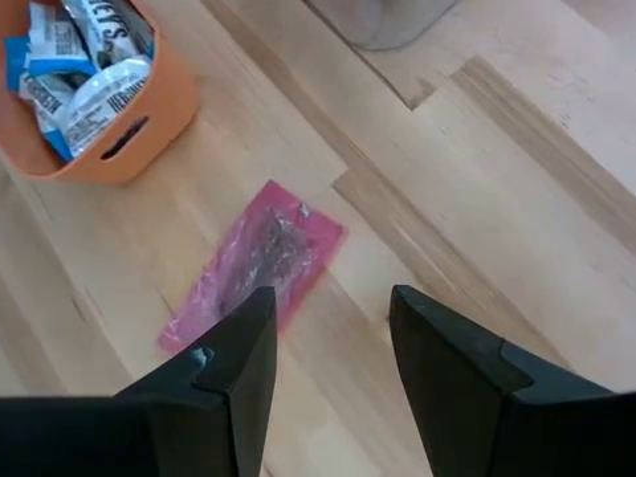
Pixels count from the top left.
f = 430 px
Estimate the camera's range to point [312, 45]. Roughly is fine. Use a full sentence.
The picture puts point [312, 45] at a depth of 10 inches.
the depth at point [66, 375]? Roughly is fine. Use a full sentence.
From the viewpoint of this photo, point [66, 375] is 10 inches away.
Are the camera and point [293, 338] separated by more than 12 inches? Return a boolean.
False
Note to self: check how much farther point [557, 212] is from the camera than point [243, 310]. Roughly is fine. Use a full sentence.
The distance from the camera to point [557, 212] exceeds that to point [243, 310] by 5 inches.
how far is point [66, 375] from point [293, 338] in real life
Roughly is fine. Use a full sentence.
Measured point to point, point [293, 338] and point [66, 375] are 6 inches apart.
